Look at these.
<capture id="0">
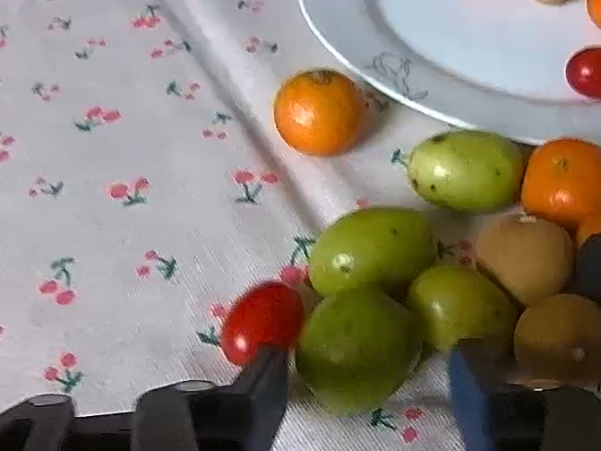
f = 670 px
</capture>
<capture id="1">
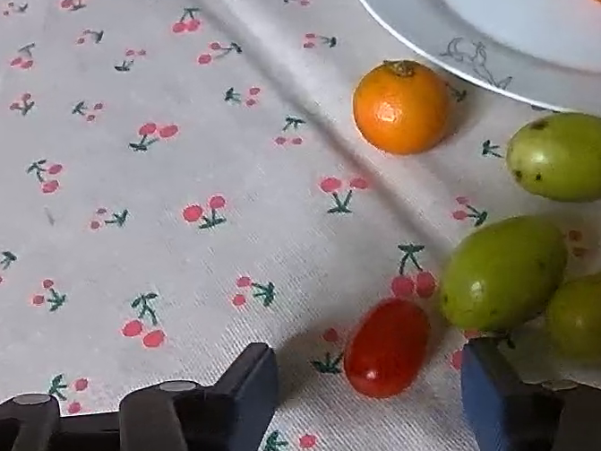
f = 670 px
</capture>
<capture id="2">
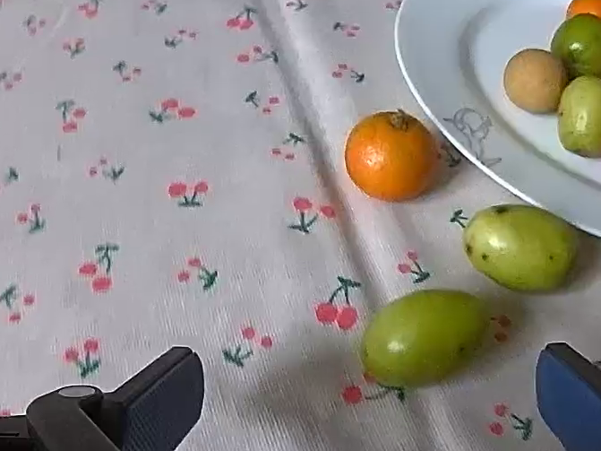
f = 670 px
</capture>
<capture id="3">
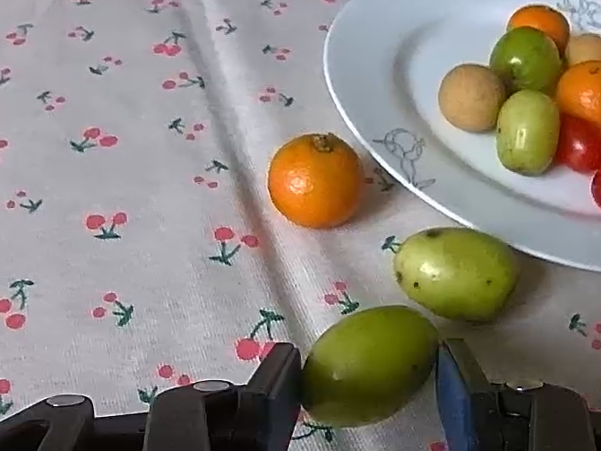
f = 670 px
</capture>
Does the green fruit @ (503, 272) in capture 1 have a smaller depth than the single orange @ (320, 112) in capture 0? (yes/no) yes
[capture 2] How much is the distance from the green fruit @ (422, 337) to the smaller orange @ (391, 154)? 2.7 inches
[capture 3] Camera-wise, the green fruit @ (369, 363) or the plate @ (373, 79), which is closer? the green fruit
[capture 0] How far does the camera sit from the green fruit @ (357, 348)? 6.2 inches
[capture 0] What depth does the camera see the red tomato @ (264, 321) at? 6.7 inches
